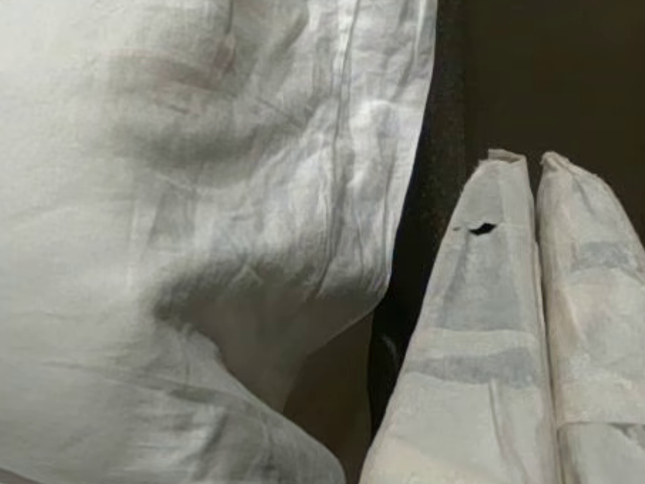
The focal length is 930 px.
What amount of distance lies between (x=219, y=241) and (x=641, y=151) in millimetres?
616

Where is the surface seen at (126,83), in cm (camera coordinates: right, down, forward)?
(-5.7, -4.7, 28.7)

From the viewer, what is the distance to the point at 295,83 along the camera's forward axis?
0.351 meters

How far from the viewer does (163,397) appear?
0.265 metres

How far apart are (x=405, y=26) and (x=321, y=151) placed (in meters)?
0.071

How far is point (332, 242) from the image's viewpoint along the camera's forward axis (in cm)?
33.3

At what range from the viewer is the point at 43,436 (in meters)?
0.259

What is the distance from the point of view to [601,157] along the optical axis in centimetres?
82.1

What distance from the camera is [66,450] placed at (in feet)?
0.853

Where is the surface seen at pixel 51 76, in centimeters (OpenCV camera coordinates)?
(-7.6, -4.8, 28.2)

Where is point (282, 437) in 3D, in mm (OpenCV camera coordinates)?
(-11, 63, 307)

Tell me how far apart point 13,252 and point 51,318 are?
2.1 centimetres

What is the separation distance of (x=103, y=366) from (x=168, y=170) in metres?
0.063

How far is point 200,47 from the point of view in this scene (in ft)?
0.996

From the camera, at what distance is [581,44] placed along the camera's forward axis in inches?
29.36

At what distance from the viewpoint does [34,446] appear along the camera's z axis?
260mm
